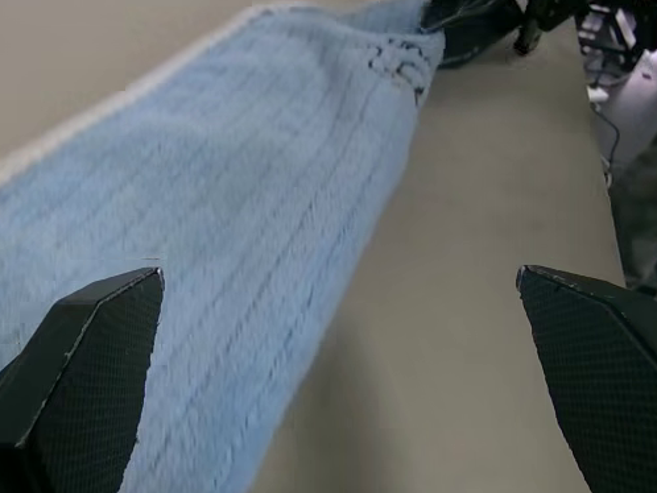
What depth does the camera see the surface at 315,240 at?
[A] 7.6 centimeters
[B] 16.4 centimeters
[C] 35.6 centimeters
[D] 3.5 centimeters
B

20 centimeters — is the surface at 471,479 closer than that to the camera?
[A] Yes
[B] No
A

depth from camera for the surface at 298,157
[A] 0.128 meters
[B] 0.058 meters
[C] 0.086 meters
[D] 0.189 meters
D

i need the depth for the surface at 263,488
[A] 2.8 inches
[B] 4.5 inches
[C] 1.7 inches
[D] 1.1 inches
B

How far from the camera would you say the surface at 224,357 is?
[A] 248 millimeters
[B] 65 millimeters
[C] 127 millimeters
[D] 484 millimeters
C

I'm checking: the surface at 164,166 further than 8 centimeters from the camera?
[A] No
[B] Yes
B

